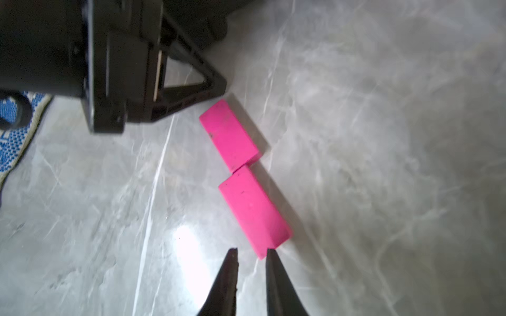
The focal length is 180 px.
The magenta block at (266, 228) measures 2.8 centimeters across.
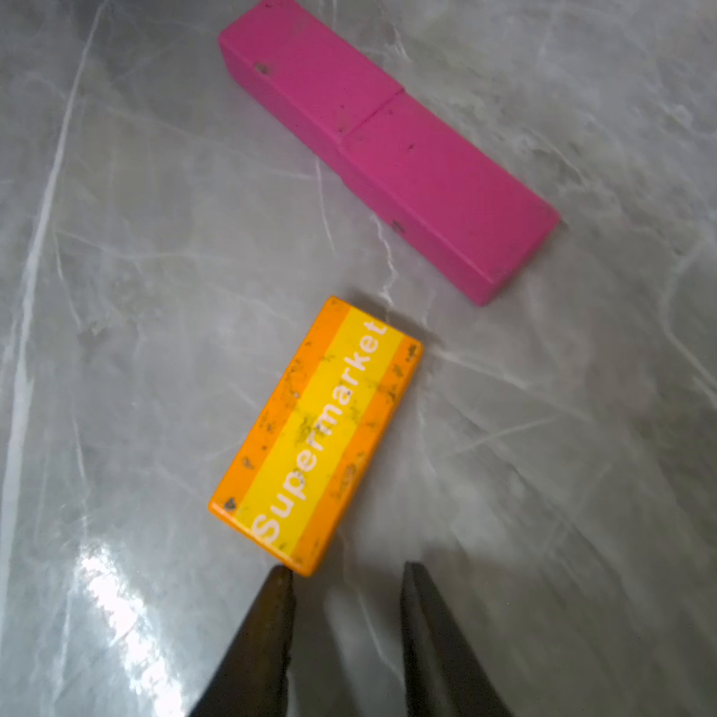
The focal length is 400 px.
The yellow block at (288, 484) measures 2.8 centimeters across.
